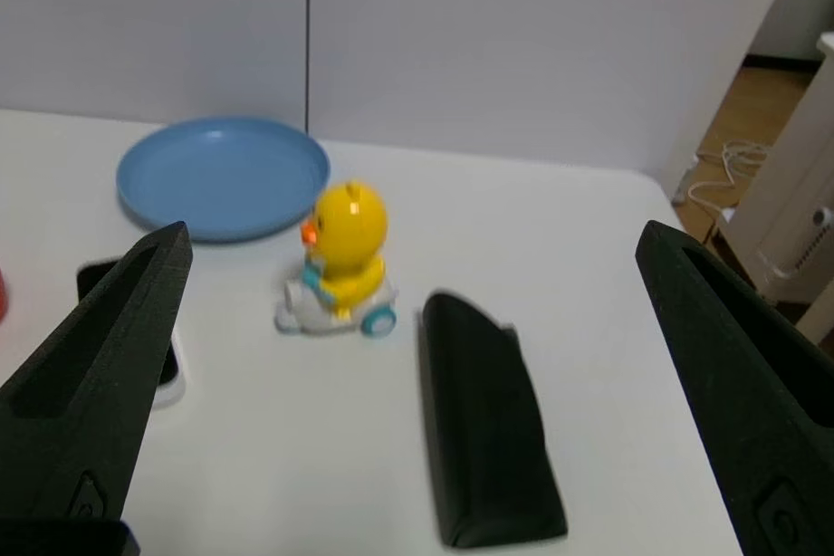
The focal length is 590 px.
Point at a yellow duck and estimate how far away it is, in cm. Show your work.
Location: (346, 226)
Opposite edges: (306, 250), (378, 250)
Span in pixels = 378 - 306 = 72 px
True span: about 4.8 cm
Distance from the camera = focal length * true span / span in pixels = 590 * 4.8 / 72 = 39.3 cm
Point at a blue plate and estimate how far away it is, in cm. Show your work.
Location: (225, 174)
Opposite edges: (117, 179), (327, 179)
Span in pixels = 327 - 117 = 210 px
True span: about 19.6 cm
Distance from the camera = focal length * true span / span in pixels = 590 * 19.6 / 210 = 55.1 cm
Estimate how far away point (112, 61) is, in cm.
61.7
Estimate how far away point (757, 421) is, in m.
0.078
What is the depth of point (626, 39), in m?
0.555
